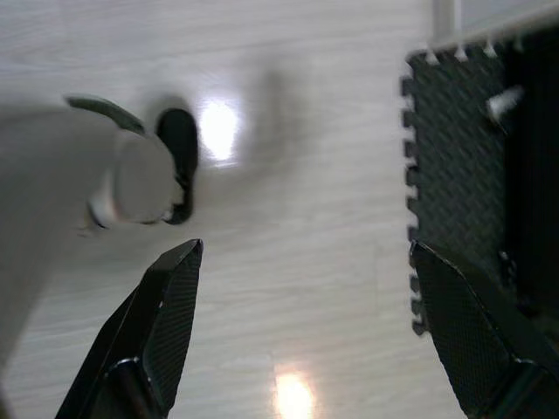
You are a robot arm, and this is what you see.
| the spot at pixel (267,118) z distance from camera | 23.6 inches |
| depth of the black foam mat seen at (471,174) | 25.3 inches |
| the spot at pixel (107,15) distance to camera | 21.2 inches |
